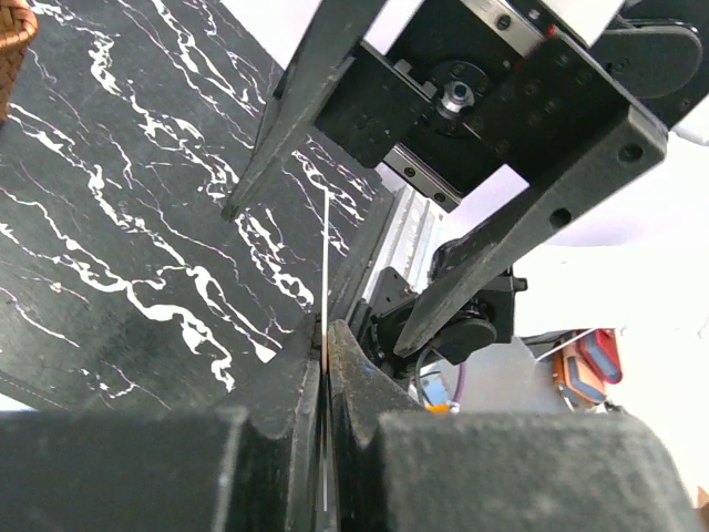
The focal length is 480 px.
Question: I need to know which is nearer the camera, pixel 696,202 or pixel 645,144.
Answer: pixel 645,144

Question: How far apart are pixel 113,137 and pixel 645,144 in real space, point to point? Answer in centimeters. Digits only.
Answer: 34.5

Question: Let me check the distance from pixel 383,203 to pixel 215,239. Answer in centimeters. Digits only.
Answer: 28.6

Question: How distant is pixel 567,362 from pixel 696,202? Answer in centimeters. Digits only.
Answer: 26.9

